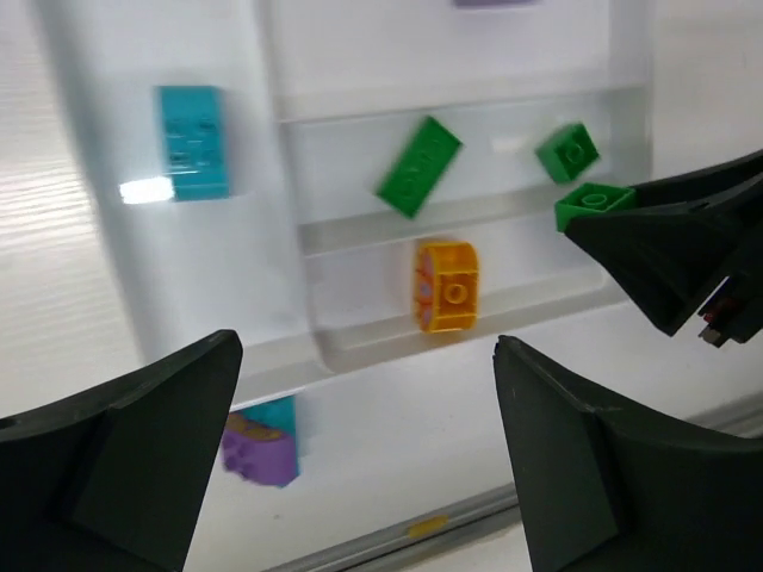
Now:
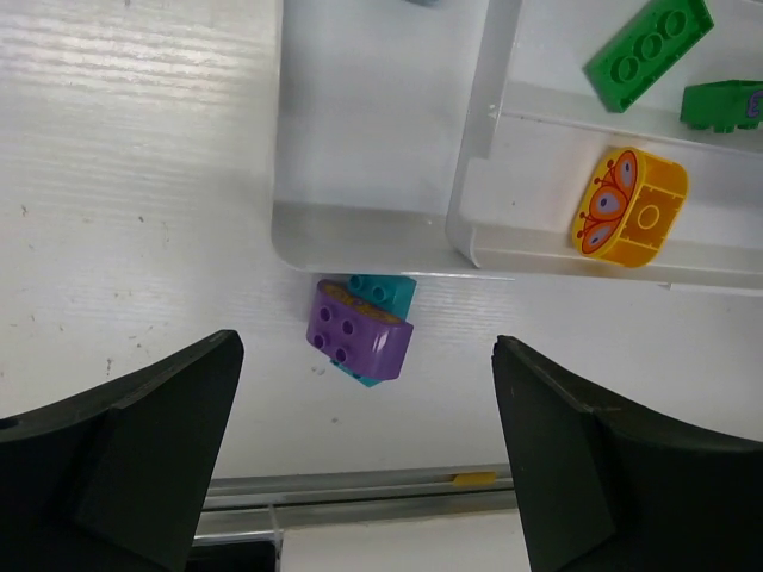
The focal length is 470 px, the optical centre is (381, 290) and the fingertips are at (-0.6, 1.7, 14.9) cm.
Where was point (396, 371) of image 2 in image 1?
[294, 472]
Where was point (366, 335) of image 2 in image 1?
[259, 453]
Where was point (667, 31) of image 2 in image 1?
[428, 157]
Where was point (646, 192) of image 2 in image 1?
[444, 278]
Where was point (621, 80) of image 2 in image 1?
[405, 197]
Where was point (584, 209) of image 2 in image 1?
[415, 294]
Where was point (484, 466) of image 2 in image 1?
[426, 515]
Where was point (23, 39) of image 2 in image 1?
out of view
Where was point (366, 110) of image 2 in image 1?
[211, 280]
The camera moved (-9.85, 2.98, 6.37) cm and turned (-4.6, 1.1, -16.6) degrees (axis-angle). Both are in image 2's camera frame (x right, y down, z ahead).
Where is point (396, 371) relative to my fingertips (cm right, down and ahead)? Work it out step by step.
Match in image 1: (294, 472)
Lens distortion: small
Corrected for the turn = (294, 472) rotated by (4.6, -1.1, 16.6) degrees = (245, 398)
Disparity in x = 245 − 396 = -151 px
Pixels from centre = 245 − 381 = -136 px
Depth = (focal length × move right − pixels from centre × move ahead) ÷ disparity = (470 × (-9.85) − (-136) × 6.37) ÷ (-151) = (-4629.5 − (-866.32)) ÷ (-151) = -3763.18 ÷ (-151) = 24.9 cm
Right of the camera = (x − centre x) × depth ÷ focal length = (396 − 381) × 24.9 ÷ 470 = 0.8 cm
Down from the camera = (y − centre y) × depth ÷ focal length = (371 − 290) × 24.9 ÷ 470 = 4.3 cm
From the fingertips = (right, down, depth) − fingertips = (0.8, 4.3, 24.9) − (-0.6, 1.7, 14.9) = (1.4, 2.6, 10.0) cm
Is that point where the fingertips would close? no
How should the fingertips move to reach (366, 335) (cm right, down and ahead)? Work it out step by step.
Match in image 1: (259, 453)
Lens distortion: small
Corrected for the turn = (259, 453) rotated by (4.6, -1.1, 16.6) degrees = (217, 371)
Disparity in x = 217 − 366 = -149 px
Pixels from centre = 217 − 381 = -164 px
Depth = (focal length × move right − pixels from centre × move ahead) ÷ disparity = (470 × (-9.85) − (-164) × 6.37) ÷ (-149) = (-4629.5 − (-1044.68)) ÷ (-149) = -3584.82 ÷ (-149) = 24.1 cm
Right of the camera = (x − centre x) × depth ÷ focal length = (366 − 381) × 24.1 ÷ 470 = -0.8 cm
Down from the camera = (y − centre y) × depth ÷ focal length = (335 − 290) × 24.1 ÷ 470 = 2.3 cm
From the fingertips = (right, down, depth) − fingertips = (-0.8, 2.3, 24.1) − (-0.6, 1.7, 14.9) = (-0.2, 0.6, 9.2) cm
Is that point where the fingertips would close? no
